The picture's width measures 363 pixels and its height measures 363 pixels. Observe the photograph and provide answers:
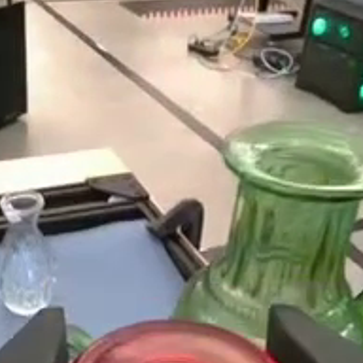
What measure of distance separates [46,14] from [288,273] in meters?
4.880

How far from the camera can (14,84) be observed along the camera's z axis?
9.545 ft

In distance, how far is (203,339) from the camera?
9.3 centimetres

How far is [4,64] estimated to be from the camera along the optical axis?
2799mm

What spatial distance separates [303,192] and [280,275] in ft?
0.102

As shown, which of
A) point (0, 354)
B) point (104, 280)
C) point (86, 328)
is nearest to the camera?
point (0, 354)

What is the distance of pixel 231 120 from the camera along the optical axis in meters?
3.249

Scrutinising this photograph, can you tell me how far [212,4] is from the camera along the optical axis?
532.0cm

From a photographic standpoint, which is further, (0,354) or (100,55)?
(100,55)

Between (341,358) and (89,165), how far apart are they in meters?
0.735

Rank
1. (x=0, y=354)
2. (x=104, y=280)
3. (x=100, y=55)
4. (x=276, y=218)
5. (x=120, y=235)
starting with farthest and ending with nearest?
1. (x=100, y=55)
2. (x=120, y=235)
3. (x=104, y=280)
4. (x=276, y=218)
5. (x=0, y=354)

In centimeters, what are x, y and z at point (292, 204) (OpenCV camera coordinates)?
(3.1, 0.7, 18.3)

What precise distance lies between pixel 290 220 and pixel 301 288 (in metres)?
0.025

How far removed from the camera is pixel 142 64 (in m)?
3.896

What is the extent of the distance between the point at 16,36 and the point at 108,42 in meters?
1.488

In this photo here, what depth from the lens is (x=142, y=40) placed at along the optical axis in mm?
4337

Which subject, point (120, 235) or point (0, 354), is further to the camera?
point (120, 235)

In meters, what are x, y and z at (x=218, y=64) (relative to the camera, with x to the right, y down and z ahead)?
(0.214, -0.722, 4.002)

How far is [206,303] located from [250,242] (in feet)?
0.096

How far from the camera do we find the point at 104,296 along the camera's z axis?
22.88 inches

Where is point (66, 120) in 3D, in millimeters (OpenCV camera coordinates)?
(-581, -306, 3077)

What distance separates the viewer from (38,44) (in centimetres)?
410.5
